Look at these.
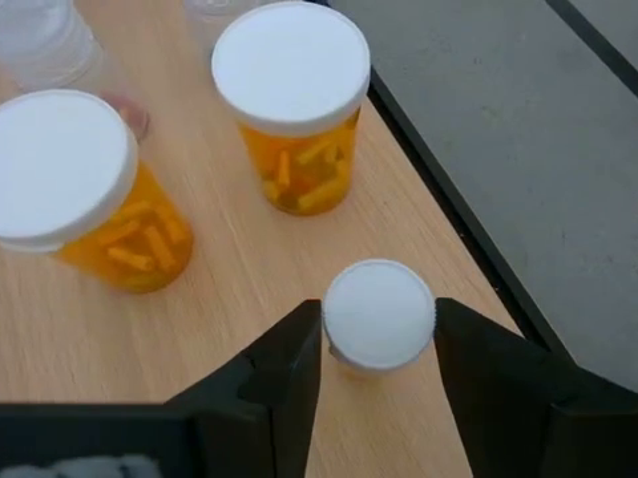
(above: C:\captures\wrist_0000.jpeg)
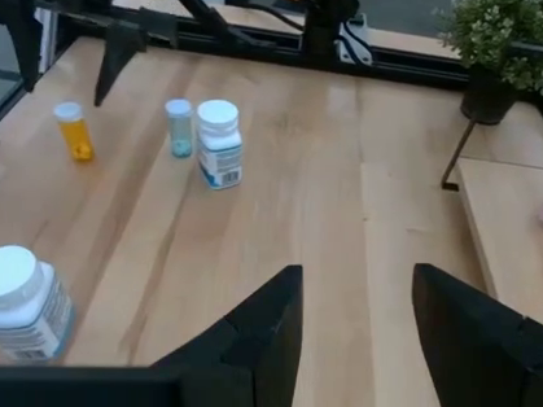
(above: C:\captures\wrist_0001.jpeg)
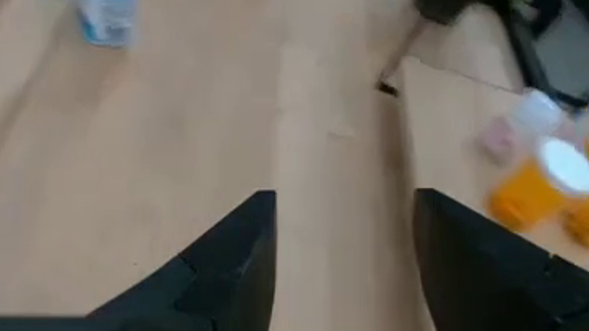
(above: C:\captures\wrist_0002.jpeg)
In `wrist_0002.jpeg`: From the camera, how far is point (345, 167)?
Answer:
Approx. 44 centimetres.
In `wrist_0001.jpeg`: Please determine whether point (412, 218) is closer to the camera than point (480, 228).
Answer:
Nope.
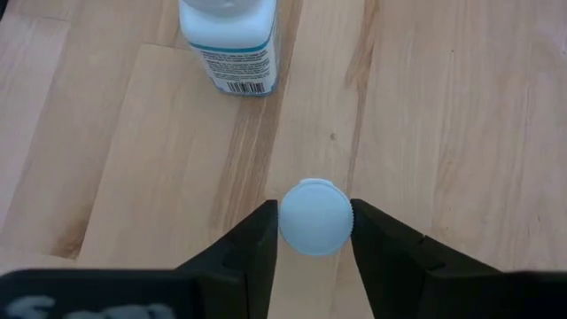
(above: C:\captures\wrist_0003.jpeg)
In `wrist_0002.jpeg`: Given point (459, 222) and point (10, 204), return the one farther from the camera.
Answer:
Point (10, 204).
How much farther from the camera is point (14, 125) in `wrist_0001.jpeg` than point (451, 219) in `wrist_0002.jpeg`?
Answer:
42 centimetres.
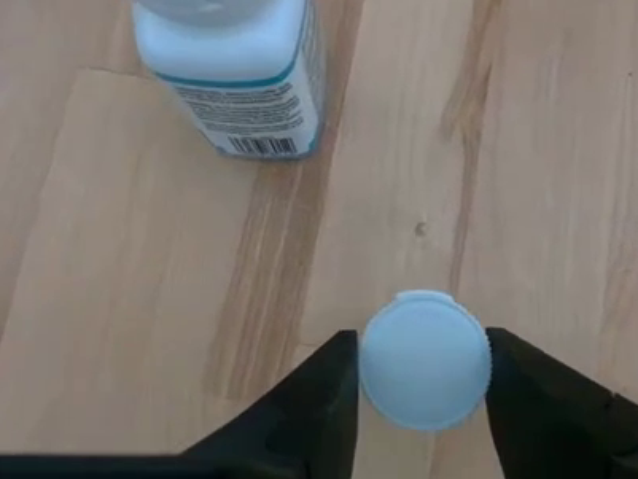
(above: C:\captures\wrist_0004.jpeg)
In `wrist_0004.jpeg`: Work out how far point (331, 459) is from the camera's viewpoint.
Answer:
Approx. 7 centimetres.
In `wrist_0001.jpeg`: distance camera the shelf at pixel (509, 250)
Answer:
Approx. 37 centimetres.
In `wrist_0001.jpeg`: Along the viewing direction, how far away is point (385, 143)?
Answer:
Approx. 54 centimetres.
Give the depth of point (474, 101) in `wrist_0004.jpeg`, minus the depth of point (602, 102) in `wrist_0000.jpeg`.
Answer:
-107 centimetres.
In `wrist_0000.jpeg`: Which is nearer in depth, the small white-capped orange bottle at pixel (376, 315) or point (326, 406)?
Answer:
The small white-capped orange bottle at pixel (376, 315).
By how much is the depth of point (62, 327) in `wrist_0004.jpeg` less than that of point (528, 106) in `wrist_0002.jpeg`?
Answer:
23 centimetres.
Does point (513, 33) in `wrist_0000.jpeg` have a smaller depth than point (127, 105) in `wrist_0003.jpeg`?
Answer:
Nope.
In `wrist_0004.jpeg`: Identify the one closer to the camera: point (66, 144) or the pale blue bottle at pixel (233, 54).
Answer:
The pale blue bottle at pixel (233, 54).
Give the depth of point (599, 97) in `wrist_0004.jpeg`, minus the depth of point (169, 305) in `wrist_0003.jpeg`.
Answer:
13 centimetres.
